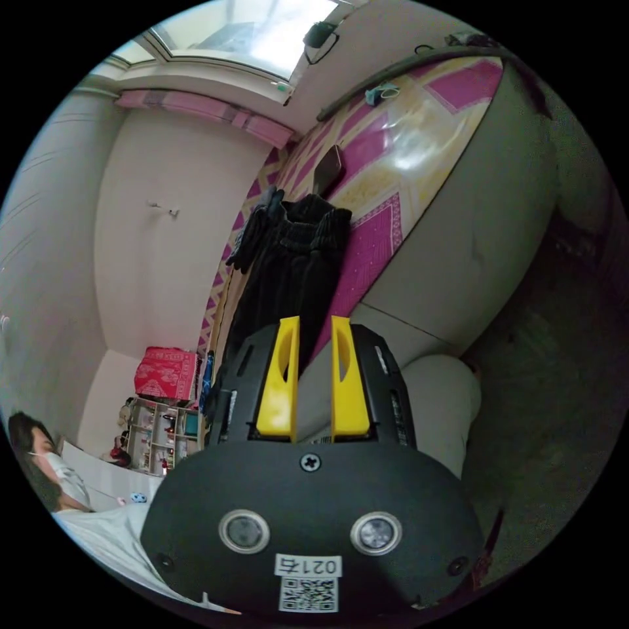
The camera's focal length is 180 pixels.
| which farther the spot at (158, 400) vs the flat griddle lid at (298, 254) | not visible |
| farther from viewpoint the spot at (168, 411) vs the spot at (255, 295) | spot at (168, 411) |
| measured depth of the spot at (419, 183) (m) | 0.191 |
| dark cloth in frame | 1 |
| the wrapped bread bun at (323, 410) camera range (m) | no wrapped bread bun visible |
